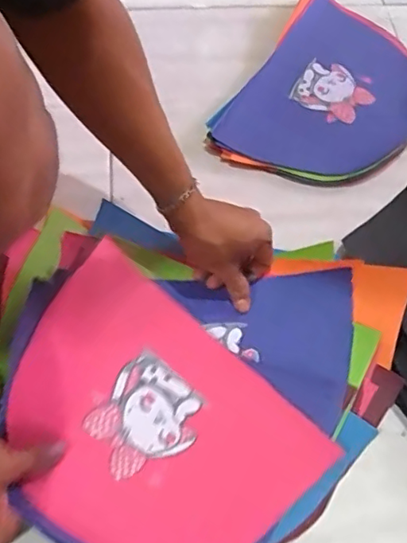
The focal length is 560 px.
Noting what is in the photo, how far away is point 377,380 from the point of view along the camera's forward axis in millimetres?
526

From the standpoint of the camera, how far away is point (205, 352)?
53.4 cm

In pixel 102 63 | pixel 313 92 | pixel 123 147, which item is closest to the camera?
pixel 102 63

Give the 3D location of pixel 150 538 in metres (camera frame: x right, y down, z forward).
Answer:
(-0.039, 0.198, 0.462)

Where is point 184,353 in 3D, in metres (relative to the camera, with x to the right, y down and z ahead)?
(-0.017, 0.073, 0.533)

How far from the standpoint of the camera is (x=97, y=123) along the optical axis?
444 mm

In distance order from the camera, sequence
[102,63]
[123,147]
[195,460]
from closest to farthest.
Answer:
[102,63], [123,147], [195,460]

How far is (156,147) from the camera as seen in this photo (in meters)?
0.445

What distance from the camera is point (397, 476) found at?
512 millimetres

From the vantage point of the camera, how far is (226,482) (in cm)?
49.3

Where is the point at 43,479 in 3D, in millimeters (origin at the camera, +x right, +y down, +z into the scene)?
(-122, 155, 464)

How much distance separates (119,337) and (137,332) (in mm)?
17

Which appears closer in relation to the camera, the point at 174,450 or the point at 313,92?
the point at 174,450

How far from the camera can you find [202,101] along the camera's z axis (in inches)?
26.49

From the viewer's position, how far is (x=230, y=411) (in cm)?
51.9

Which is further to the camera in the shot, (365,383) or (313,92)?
(313,92)

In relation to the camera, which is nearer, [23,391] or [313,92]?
[23,391]

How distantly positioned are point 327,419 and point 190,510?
142mm

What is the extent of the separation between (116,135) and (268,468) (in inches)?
11.99

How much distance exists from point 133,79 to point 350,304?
0.957ft

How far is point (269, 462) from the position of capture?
499mm

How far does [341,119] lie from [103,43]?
34.0 cm

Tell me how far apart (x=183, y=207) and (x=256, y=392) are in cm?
18.0
